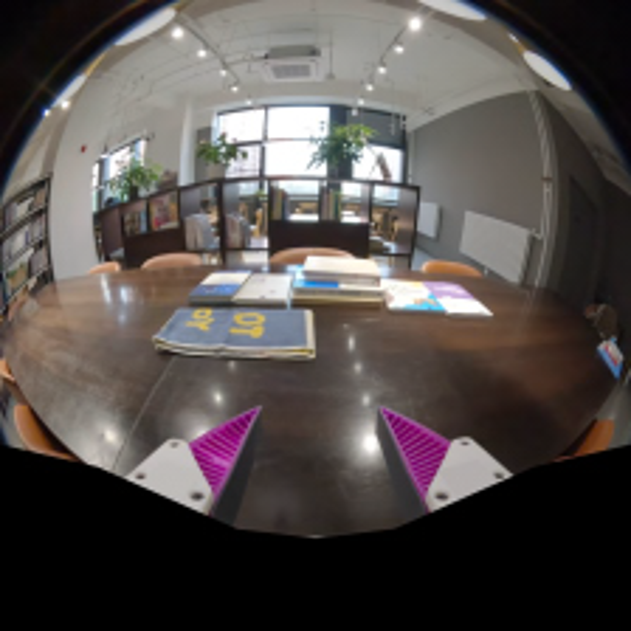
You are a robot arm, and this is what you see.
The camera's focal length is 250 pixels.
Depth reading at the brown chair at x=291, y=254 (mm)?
~1092 millimetres.
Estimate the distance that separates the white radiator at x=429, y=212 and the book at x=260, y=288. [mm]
~4834 millimetres.
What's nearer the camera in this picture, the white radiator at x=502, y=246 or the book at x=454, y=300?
The book.
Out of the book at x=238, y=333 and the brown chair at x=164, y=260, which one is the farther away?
The brown chair.
